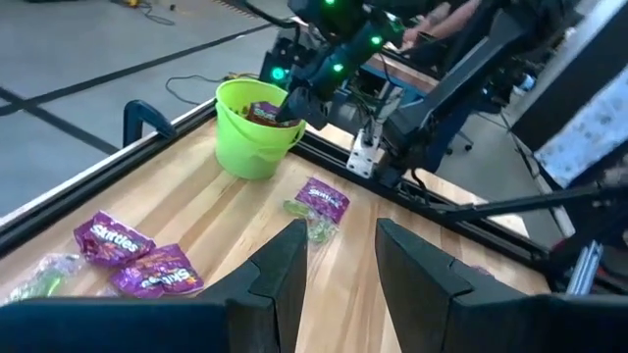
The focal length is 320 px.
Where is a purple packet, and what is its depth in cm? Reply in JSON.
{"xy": [112, 244], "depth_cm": 35.7}
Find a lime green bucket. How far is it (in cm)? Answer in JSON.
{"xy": [253, 145], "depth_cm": 47.5}
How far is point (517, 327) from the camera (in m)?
0.043
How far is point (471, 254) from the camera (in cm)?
58.5
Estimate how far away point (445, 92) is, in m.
0.532
